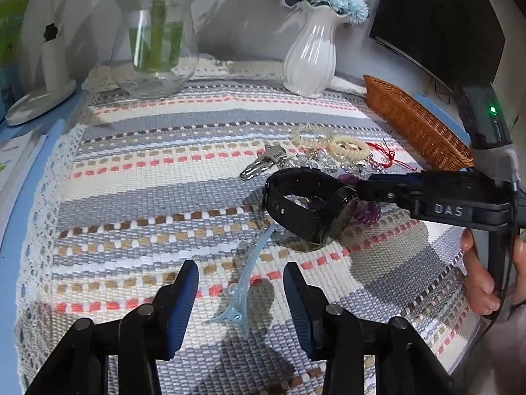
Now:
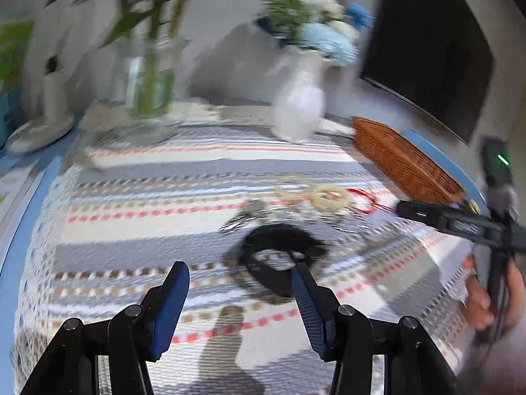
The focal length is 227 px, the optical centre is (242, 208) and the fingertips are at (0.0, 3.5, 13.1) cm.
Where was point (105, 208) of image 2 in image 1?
[114, 159]
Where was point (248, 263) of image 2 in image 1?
[275, 205]
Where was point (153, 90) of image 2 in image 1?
[160, 45]
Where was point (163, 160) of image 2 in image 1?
[173, 111]
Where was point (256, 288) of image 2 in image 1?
[281, 234]
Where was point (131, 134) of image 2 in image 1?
[137, 90]
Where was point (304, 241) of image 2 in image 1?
[331, 185]
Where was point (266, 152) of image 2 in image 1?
[278, 104]
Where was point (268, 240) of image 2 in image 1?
[292, 184]
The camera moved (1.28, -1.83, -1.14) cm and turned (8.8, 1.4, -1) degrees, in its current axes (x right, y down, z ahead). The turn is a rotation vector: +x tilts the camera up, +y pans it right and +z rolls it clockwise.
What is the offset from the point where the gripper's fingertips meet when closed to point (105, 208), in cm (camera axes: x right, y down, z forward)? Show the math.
Same point in image 1: (114, 159)
Lens distortion: too large to triangulate
Depth ≈ 19.7 cm
Right of the camera ≈ -13.7 cm
Down from the camera ≈ 0.0 cm
From the fingertips = (right, down, depth) - fingertips = (-13.7, 0.0, 19.7) - (0.0, 3.5, 13.1) = (-13.7, -3.5, 6.6) cm
Is that point where the fingertips would close? no
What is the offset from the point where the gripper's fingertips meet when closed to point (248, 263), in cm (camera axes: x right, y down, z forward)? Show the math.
Same point in image 1: (275, 205)
Lens distortion: too large to triangulate
Depth ≈ 16.5 cm
Right of the camera = (x - centre x) * depth / focal length = (248 - 242) * 16.5 / 227 = 0.4 cm
Down from the camera = (y - centre y) * depth / focal length = (263 - 208) * 16.5 / 227 = 4.0 cm
From the fingertips = (right, down, depth) - fingertips = (0.4, 4.0, 16.5) - (0.0, 3.5, 13.1) = (0.4, 0.5, 3.4) cm
Is that point where the fingertips would close? no
